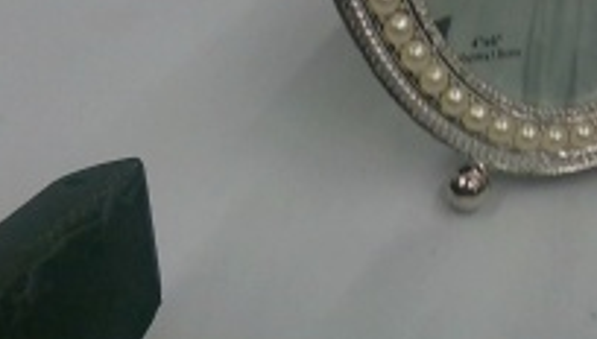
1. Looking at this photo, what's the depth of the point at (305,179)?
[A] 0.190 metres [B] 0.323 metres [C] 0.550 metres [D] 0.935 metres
A
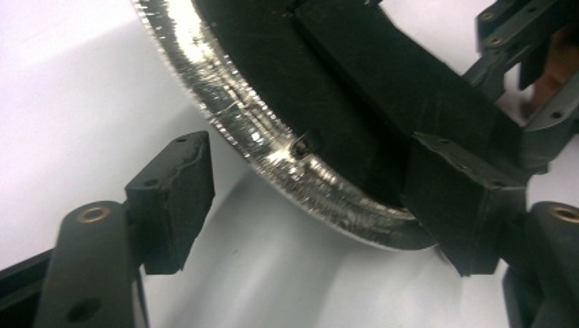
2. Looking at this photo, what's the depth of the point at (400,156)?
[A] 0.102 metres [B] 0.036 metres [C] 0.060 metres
A
